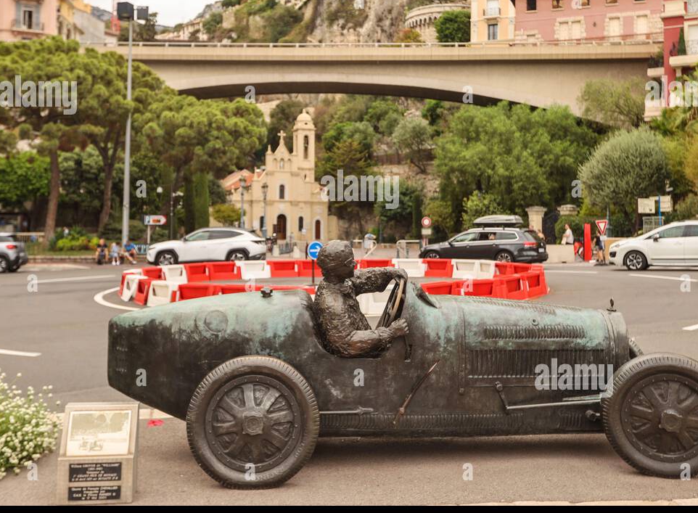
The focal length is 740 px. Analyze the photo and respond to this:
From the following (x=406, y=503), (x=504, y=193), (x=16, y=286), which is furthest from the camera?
(x=504, y=193)

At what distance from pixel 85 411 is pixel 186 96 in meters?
41.7

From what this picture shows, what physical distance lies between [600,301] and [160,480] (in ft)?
42.3

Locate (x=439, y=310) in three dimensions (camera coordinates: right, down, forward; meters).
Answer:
(0.62, 0.37, 5.07)

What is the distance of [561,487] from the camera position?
4.69 meters

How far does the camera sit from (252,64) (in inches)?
2213

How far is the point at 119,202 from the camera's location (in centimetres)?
5075

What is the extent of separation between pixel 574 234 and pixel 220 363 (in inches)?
1502

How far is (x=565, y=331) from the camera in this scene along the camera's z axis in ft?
16.7

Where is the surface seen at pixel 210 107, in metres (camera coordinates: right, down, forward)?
(-8.08, -8.74, 43.12)

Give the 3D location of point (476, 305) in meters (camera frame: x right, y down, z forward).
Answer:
(0.89, 0.34, 5.20)

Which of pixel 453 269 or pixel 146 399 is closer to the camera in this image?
pixel 146 399

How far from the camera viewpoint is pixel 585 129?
50239mm

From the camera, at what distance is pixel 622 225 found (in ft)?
125

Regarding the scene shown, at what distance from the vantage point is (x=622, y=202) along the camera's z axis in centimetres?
3700

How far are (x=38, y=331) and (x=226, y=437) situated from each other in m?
9.21

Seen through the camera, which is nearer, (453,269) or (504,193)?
(453,269)

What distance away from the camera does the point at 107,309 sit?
52.2 ft

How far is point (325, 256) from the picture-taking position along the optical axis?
5.14 metres

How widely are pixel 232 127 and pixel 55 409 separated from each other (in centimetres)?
3662

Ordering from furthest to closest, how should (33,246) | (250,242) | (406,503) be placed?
(33,246)
(250,242)
(406,503)

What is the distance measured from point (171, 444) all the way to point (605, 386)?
3.27 metres
